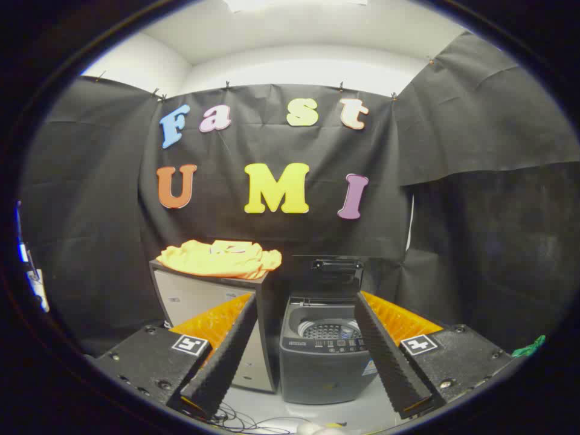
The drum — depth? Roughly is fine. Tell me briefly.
707 millimeters from the camera.
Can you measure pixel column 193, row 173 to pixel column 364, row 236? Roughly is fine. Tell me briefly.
About 1113 millimeters, straight-line.
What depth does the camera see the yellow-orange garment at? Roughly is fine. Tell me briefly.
Somewhere near 575 millimeters.
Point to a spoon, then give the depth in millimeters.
This photo doesn't show any spoon.
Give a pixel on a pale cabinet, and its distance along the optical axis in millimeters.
column 200, row 302, 498 millimeters
